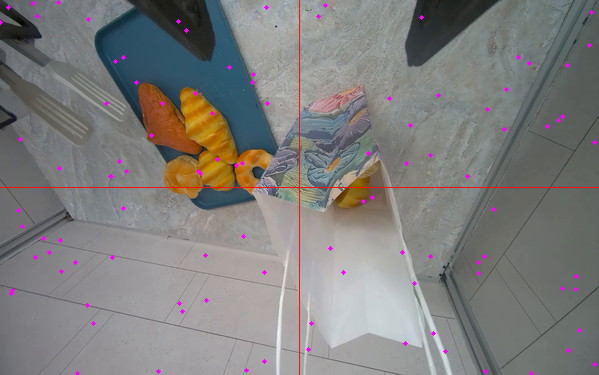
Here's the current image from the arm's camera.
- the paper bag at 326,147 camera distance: 8.7 inches
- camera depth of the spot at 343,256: 12.3 inches
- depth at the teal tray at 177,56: 14.9 inches
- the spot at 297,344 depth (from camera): 17.5 inches
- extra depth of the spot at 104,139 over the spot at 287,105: 4.3 inches
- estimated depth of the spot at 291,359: 16.7 inches
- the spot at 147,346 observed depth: 17.0 inches
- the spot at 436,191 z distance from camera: 16.8 inches
